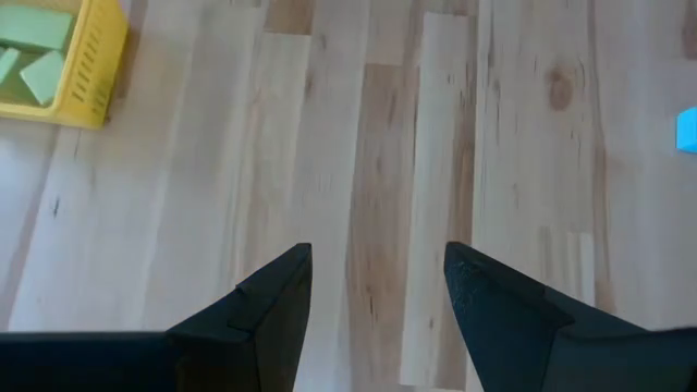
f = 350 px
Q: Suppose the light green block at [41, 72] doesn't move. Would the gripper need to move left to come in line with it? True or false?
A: True.
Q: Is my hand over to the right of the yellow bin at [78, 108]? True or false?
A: True.
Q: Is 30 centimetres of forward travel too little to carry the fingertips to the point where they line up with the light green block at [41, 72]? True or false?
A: False.
